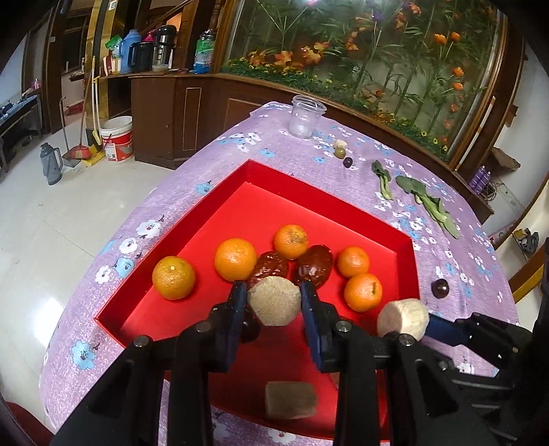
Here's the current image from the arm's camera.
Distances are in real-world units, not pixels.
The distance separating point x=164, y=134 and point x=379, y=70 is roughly 1.510 m.
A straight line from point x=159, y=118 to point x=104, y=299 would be 1.474 m long.
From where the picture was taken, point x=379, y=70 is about 0.907 m away.
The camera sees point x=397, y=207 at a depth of 0.341 m.
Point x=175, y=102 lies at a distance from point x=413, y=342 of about 1.502 m.
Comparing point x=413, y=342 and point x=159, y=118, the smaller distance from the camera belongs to point x=413, y=342.
